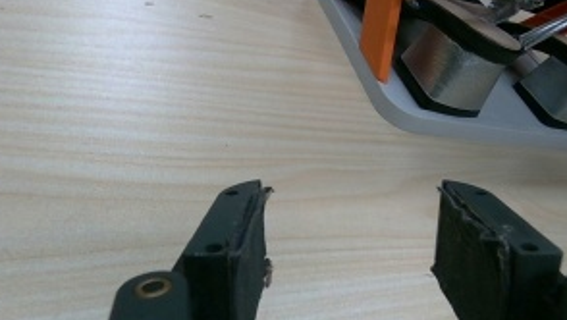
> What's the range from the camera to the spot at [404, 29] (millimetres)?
280 millimeters
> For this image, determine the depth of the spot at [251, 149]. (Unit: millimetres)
200 millimeters
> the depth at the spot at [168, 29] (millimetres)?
246 millimeters
